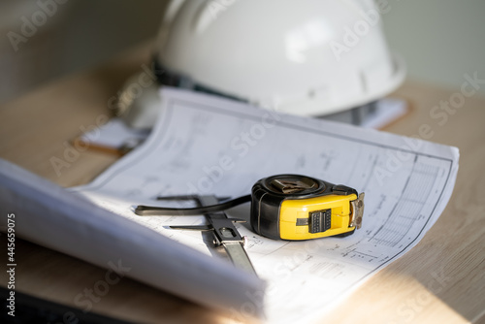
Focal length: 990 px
The maximum extent of the black tape measure body is roughly 68 mm.
The estimated depth of the black tape measure body from the camera is 641 mm.
